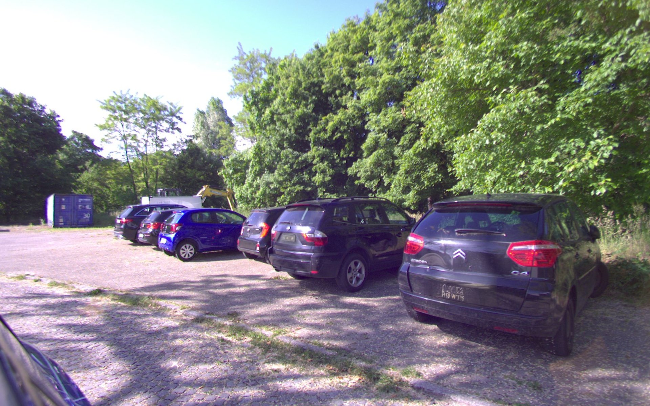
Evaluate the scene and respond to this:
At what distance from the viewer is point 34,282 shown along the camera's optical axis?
23.7 ft

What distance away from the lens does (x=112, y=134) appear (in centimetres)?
4080

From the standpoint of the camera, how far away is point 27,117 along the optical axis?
119ft

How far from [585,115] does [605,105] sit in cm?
107

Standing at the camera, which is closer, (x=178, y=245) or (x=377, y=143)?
(x=178, y=245)

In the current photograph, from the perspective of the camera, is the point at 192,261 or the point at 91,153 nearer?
the point at 192,261

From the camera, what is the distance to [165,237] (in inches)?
377

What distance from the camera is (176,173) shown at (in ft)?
137

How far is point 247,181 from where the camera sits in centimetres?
3125

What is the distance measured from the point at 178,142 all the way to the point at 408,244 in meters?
45.6

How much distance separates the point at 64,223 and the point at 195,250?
2287 cm

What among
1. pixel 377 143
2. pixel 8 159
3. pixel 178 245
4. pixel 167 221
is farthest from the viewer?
pixel 8 159

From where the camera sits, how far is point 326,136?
80.5ft

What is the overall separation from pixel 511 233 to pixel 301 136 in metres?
29.0

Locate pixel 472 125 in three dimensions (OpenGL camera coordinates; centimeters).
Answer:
(558, 273, -1239)

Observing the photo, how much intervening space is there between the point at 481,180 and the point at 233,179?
26.0 metres

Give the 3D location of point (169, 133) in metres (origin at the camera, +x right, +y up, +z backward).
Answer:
(-19.79, 8.80, -44.40)

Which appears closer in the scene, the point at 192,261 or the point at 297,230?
the point at 297,230

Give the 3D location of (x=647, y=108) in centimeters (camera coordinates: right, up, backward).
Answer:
(979, 271, -1011)

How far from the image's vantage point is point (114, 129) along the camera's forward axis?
39.3 m

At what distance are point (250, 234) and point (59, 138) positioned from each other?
4005 centimetres

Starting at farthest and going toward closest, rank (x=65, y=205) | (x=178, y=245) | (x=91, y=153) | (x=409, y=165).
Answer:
1. (x=91, y=153)
2. (x=65, y=205)
3. (x=409, y=165)
4. (x=178, y=245)

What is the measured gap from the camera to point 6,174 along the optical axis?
3632cm
